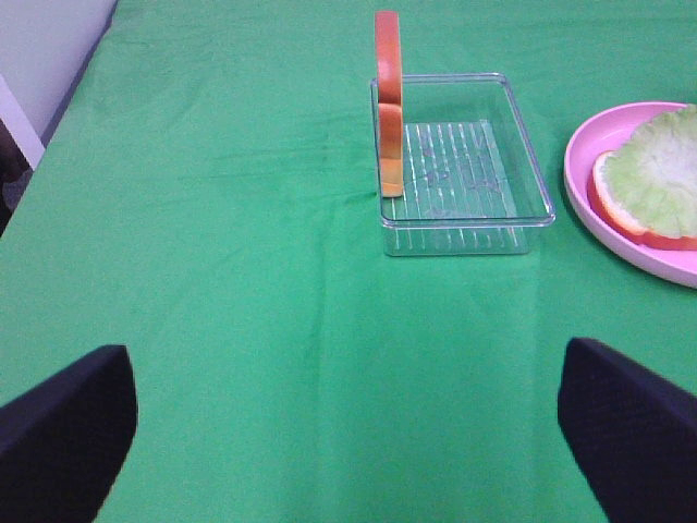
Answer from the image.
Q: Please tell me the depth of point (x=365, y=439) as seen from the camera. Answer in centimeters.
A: Close to 35.4 centimeters.
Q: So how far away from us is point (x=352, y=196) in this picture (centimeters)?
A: Around 49.4 centimeters.
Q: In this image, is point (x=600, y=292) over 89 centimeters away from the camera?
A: No
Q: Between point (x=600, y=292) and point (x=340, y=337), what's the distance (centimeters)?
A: Just about 20.7 centimeters.
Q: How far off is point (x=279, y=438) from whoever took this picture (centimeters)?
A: That's 35.6 centimeters.
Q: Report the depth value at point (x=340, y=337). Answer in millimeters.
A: Somewhere near 402 millimeters.
